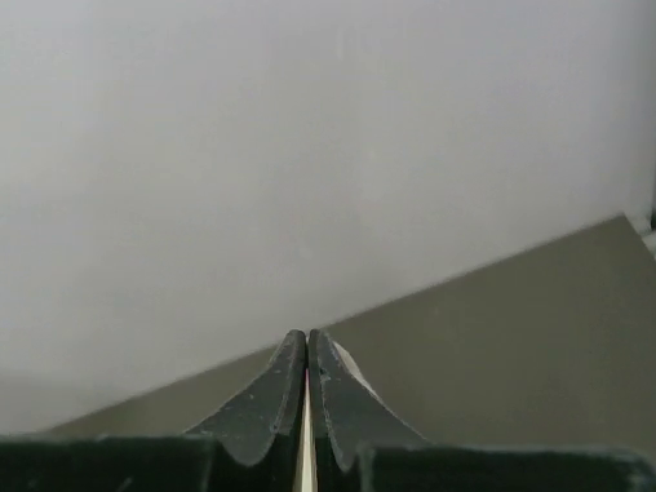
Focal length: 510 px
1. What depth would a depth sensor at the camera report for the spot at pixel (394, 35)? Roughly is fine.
430 mm
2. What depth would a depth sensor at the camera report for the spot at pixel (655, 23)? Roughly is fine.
459 mm
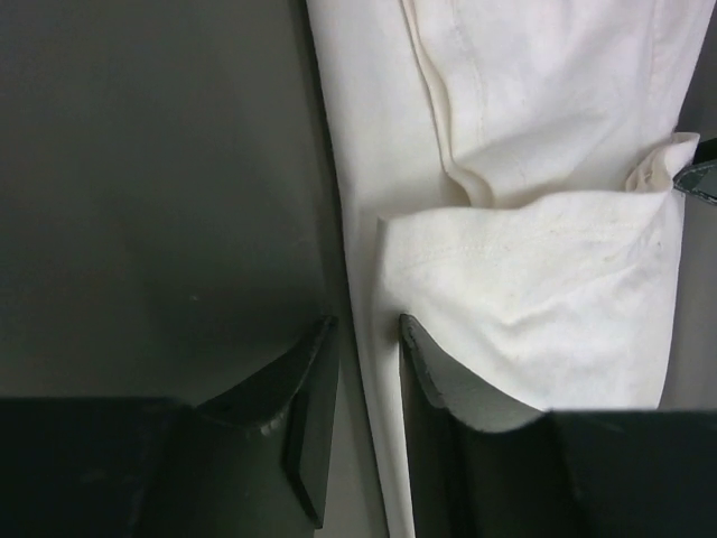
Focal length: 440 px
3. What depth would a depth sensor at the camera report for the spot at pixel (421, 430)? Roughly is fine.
83 mm
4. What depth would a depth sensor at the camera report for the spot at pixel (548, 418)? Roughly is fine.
33 mm
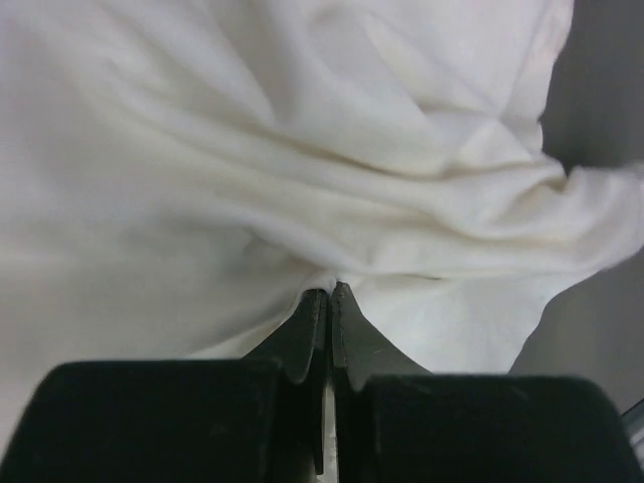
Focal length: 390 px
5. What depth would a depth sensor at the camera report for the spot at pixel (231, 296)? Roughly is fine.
153 mm
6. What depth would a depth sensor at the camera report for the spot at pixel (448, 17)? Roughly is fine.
165 mm
